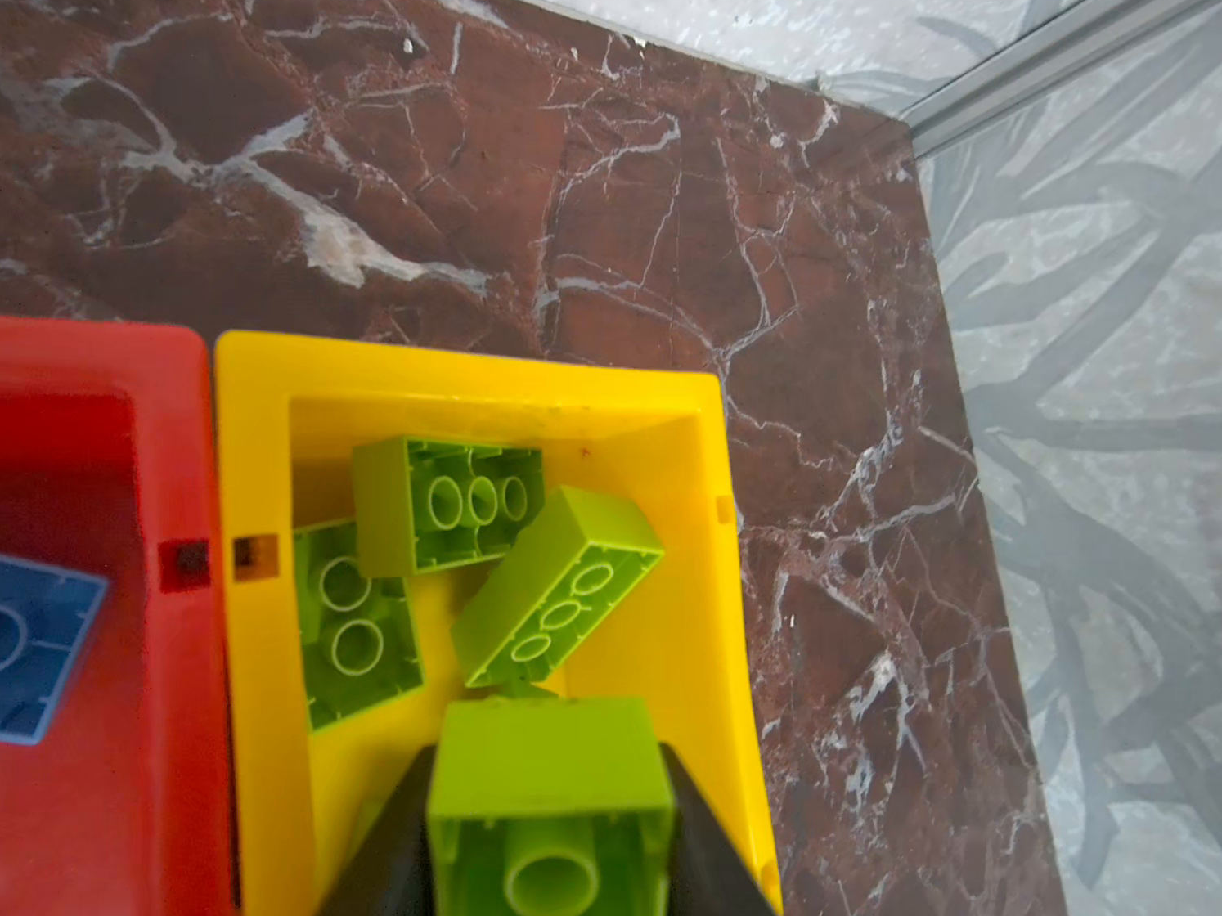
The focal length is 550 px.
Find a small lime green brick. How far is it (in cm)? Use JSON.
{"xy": [589, 549], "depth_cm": 14.7}
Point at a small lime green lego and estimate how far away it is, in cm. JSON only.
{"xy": [355, 617], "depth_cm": 14.6}
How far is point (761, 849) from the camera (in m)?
0.141
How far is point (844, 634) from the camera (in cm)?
30.2
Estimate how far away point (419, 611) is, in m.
0.176
